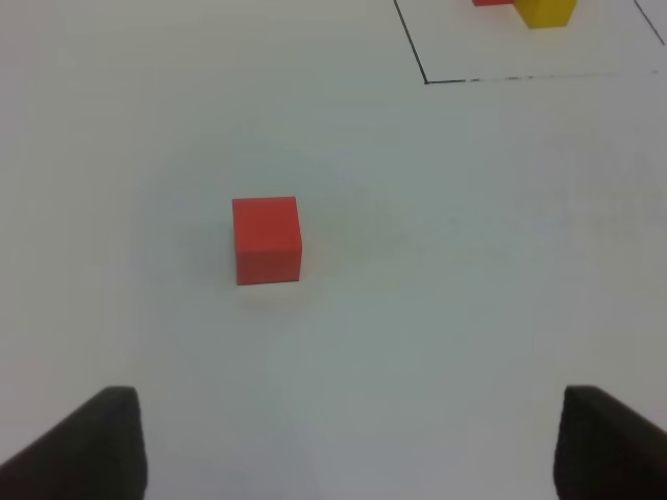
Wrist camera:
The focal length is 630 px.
Query: Which one is closer to the lens, the template or the red cube, in this image?
Result: red cube
Query: For a two-finger grasp, how wide is the red cube, in m? Leave out the unit.
Result: 0.037
Query: Guess the length of the red cube. Give it in m. Leave out the unit.
Result: 0.053
Query: distance the red cube located at (267, 240) and the template located at (479, 52)
Give it in m. Leave out the unit.
Result: 0.289
